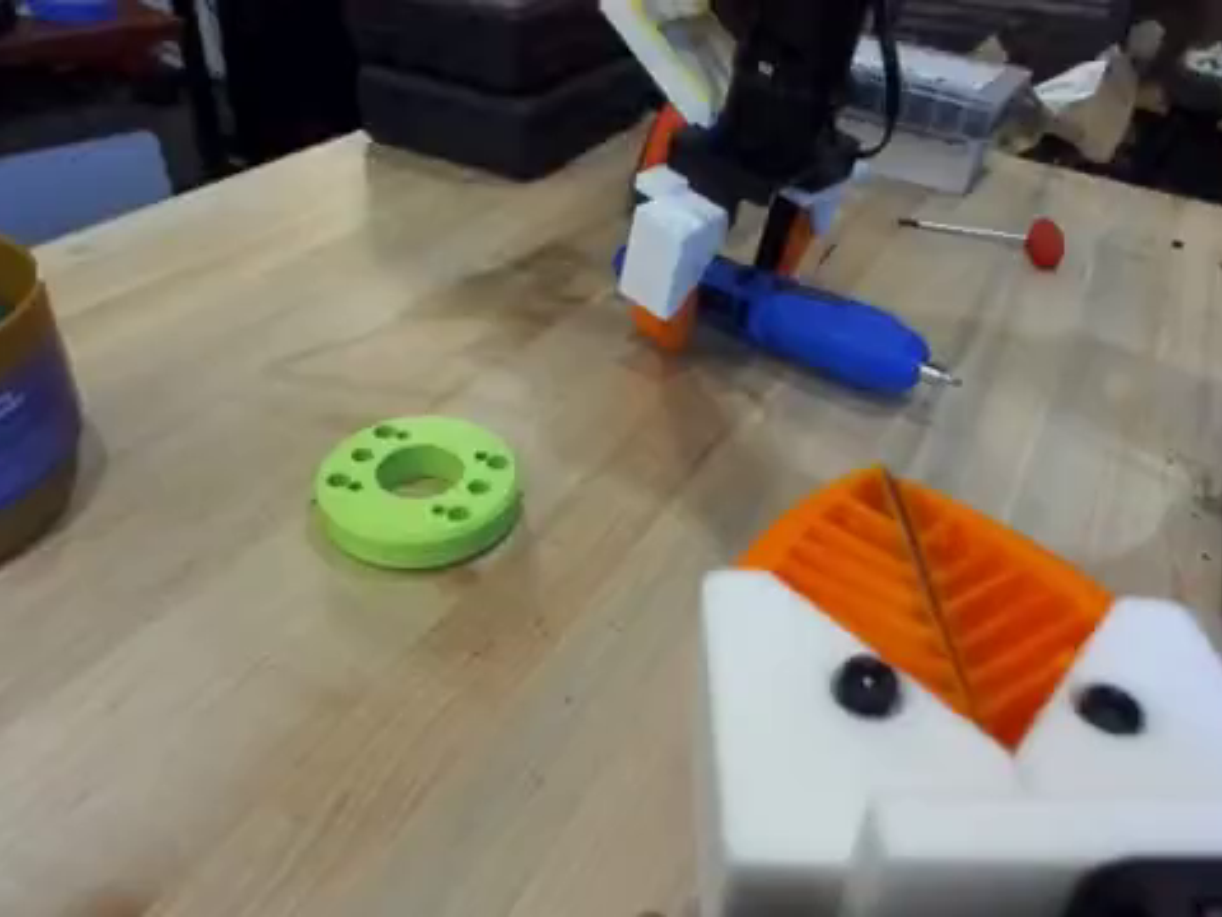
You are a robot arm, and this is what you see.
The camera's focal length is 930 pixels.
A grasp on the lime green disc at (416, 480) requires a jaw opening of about eight centimetres.
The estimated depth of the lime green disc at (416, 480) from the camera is forty-three centimetres.
